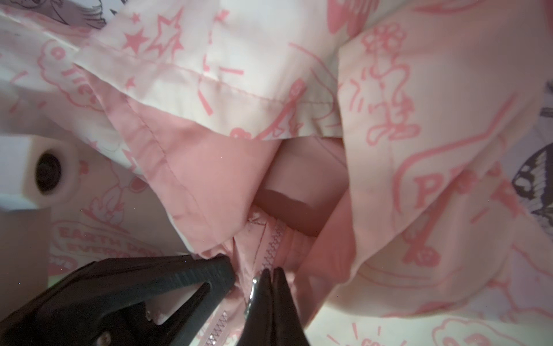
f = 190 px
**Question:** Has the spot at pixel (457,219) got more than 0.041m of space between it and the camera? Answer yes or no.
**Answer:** yes

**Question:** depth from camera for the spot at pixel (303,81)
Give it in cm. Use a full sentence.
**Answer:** From where the picture was taken, the spot at pixel (303,81) is about 7.8cm away.

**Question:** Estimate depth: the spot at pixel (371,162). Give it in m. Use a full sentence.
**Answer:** From the viewpoint of this photo, the spot at pixel (371,162) is 0.069m away.

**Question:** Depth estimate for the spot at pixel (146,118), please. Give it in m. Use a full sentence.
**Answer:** The range from the camera to the spot at pixel (146,118) is 0.102m.

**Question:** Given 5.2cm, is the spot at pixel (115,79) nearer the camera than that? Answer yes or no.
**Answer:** no

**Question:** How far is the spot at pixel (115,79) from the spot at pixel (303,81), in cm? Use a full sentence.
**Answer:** The spot at pixel (303,81) lies at a distance from the spot at pixel (115,79) of about 8.3cm.

